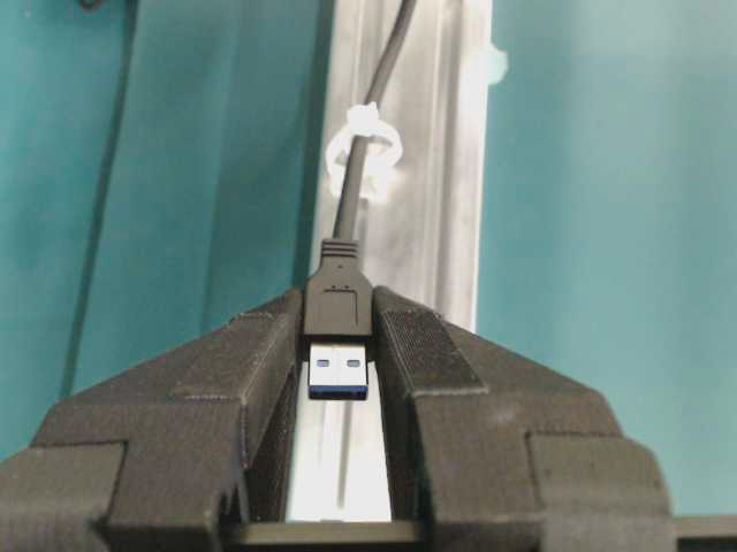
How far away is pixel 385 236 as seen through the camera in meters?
0.277

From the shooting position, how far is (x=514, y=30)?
12.19 inches

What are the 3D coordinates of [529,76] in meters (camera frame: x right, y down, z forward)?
(0.073, -0.081, 0.305)

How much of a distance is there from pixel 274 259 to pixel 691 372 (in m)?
0.166

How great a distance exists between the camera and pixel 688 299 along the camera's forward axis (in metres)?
0.284

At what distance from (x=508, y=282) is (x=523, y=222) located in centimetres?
2.5

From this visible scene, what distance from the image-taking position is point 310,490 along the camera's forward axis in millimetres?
258

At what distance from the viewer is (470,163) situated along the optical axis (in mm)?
282

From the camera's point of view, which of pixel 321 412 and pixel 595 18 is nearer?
pixel 321 412

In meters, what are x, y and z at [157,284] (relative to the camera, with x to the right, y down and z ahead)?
(-0.078, 0.005, 0.289)

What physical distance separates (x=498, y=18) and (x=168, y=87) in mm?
142

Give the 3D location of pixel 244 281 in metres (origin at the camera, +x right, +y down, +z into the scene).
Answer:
(-0.043, 0.004, 0.288)

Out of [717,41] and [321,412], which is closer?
[321,412]

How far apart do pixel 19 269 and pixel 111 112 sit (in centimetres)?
7.5

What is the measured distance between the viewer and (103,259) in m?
0.292

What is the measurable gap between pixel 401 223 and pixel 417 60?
0.225 ft

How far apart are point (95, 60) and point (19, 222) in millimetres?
76

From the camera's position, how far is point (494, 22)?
0.311m

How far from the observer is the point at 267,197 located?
0.296 metres

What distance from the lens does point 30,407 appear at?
28.0 centimetres
